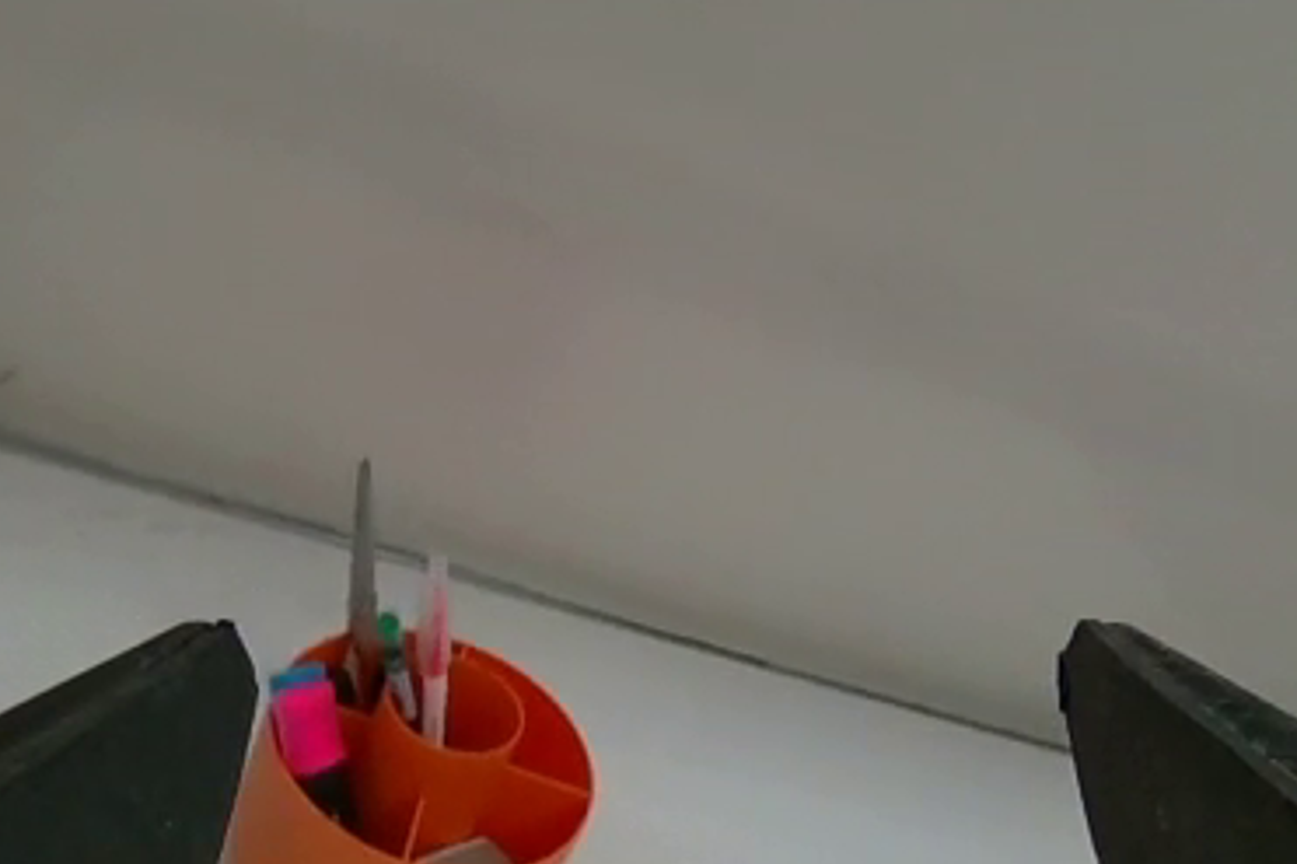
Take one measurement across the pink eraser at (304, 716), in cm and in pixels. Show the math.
Actual span ≈ 3.9 cm
Edge pixels: (298, 684), (317, 776)
Apparent span = sqrt((317 - 298)^2 + (776 - 684)^2) = 94 px
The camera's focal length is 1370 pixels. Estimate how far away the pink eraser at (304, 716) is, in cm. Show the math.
Depth = focal length * actual span / apparent span = 1370 * 3.9 / 94 = 56.8 cm
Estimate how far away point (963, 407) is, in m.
0.857
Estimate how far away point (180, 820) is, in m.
0.131
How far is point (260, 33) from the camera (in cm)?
68.7
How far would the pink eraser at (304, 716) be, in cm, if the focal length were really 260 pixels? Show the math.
Depth = focal length * actual span / apparent span = 260 * 3.9 / 94 = 10.8 cm
